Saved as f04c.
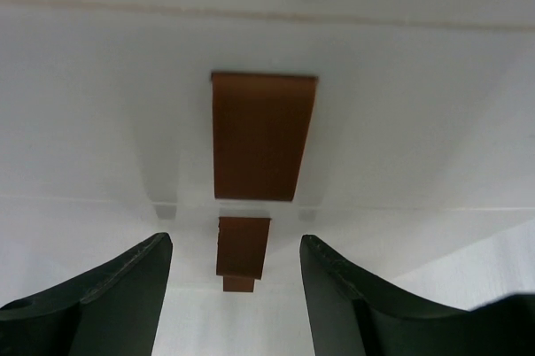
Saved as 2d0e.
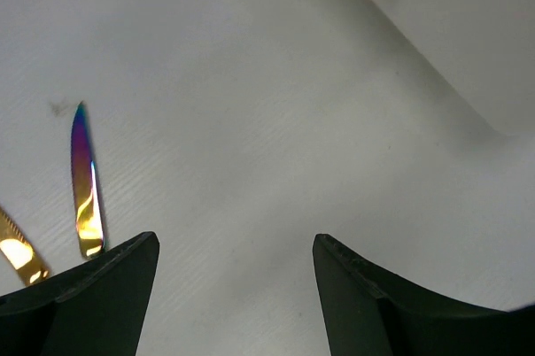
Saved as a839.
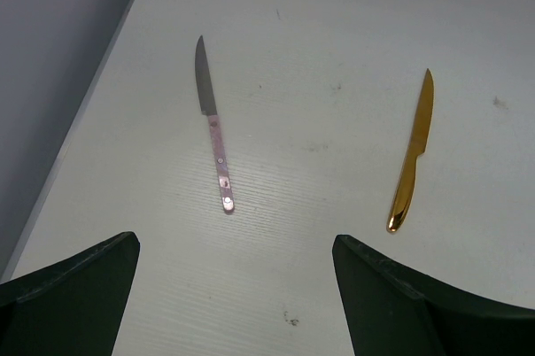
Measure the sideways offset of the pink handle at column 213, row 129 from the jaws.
Best guess: 3.5 cm to the left.
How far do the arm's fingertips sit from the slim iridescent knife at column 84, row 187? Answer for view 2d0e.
I estimate 16.7 cm.
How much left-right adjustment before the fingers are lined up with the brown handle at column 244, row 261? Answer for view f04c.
0.4 cm to the right, approximately.
